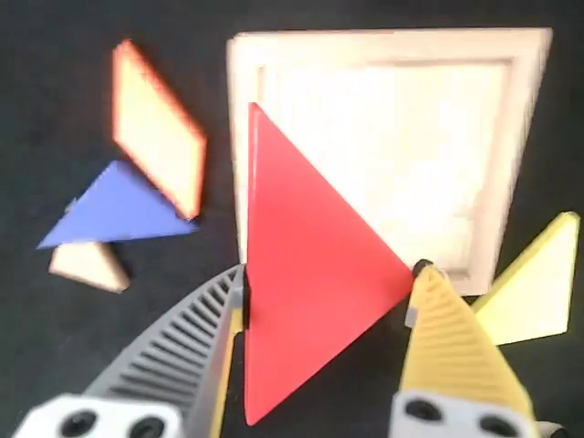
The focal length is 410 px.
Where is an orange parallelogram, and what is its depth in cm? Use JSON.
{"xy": [154, 138], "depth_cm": 17.9}
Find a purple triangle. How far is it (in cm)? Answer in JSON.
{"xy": [113, 209], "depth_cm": 18.3}
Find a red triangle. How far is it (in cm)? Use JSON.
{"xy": [310, 273], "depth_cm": 12.8}
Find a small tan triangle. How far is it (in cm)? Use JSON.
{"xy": [87, 265], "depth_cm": 19.8}
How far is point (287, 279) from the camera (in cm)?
12.7
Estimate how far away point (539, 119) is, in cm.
18.6
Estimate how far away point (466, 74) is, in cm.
17.7
